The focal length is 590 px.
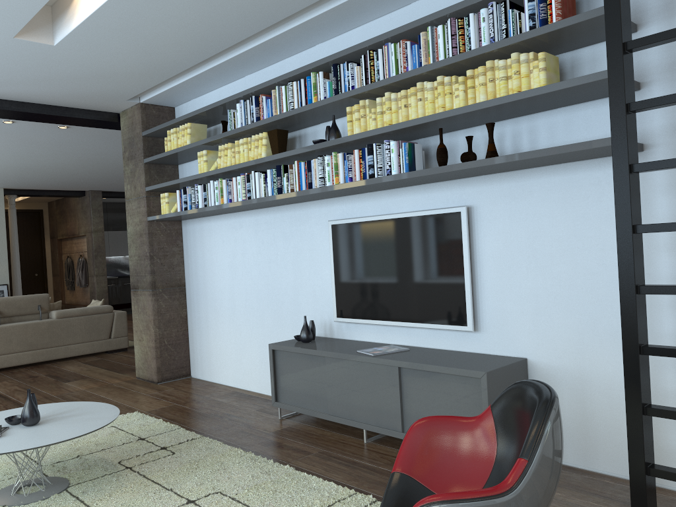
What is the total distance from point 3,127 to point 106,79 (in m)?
2.43

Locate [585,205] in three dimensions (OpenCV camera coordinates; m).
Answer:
(1.37, -0.27, 3.25)

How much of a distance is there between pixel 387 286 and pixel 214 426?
5.79 feet

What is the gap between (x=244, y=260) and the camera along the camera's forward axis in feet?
18.5

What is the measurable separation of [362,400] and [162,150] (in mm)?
3802

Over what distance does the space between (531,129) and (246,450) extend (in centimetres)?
277

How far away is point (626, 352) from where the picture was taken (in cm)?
261

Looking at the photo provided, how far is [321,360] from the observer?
429 centimetres

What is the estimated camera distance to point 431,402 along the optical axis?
3572 mm

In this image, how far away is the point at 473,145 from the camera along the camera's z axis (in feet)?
12.3

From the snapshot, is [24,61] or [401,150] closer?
[401,150]

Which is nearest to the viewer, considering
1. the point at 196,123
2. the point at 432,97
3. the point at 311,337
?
the point at 432,97

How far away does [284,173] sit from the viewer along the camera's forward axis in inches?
182

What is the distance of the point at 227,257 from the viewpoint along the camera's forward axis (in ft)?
19.2

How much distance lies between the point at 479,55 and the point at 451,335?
70.4 inches

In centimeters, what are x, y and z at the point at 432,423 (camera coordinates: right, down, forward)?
(38, 68, 235)

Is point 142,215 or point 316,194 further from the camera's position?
point 142,215

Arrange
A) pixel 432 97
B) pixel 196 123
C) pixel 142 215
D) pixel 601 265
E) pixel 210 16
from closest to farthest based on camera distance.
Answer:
pixel 601 265, pixel 432 97, pixel 210 16, pixel 196 123, pixel 142 215

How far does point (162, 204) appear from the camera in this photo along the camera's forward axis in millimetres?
6062

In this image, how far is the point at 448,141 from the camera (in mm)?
3885

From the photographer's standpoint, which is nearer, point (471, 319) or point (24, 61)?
point (471, 319)

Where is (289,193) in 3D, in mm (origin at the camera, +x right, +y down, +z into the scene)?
(-371, -457, 4481)

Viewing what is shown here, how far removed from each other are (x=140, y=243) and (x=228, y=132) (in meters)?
2.01
